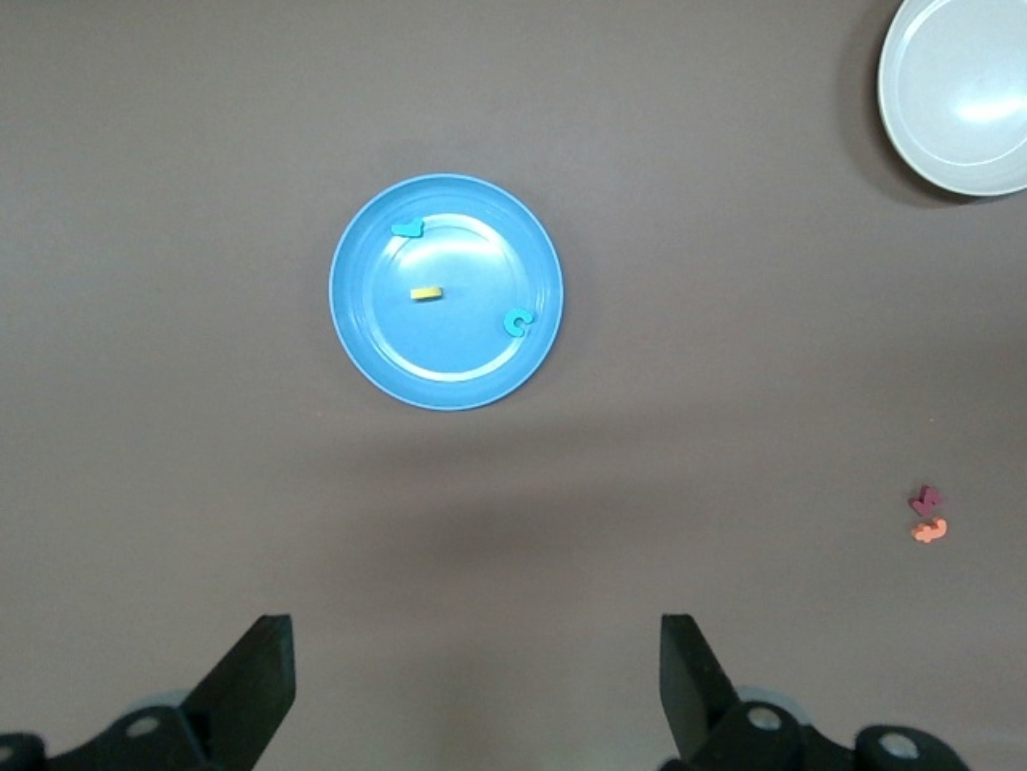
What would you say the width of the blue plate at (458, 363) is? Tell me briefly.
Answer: About 199 millimetres across.
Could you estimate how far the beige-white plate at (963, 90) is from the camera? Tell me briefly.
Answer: Somewhere near 530 millimetres.
